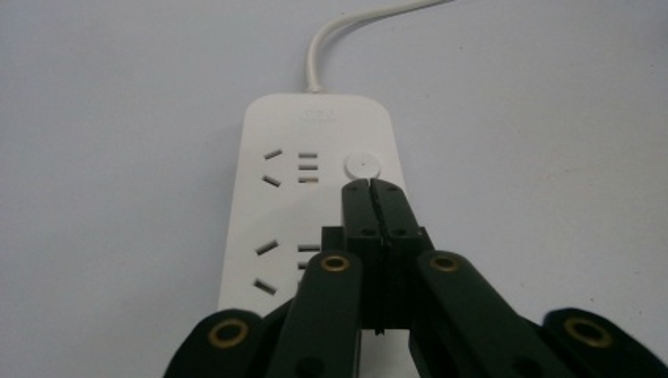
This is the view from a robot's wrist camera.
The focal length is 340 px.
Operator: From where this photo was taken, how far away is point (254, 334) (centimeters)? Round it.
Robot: I'd say 6 cm.
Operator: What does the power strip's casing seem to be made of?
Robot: White plastic
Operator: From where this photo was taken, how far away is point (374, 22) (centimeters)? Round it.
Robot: Around 27 cm.
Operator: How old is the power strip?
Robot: I can't tell the power strip's age from a photo.
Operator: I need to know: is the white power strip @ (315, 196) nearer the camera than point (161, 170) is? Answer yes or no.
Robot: Yes
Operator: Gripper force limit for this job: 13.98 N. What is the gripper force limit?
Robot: The gripper force limit is 13.98 N.
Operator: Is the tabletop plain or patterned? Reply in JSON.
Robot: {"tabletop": "plain"}
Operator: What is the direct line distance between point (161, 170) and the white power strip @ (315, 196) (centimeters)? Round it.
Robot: I'd say 9 cm.
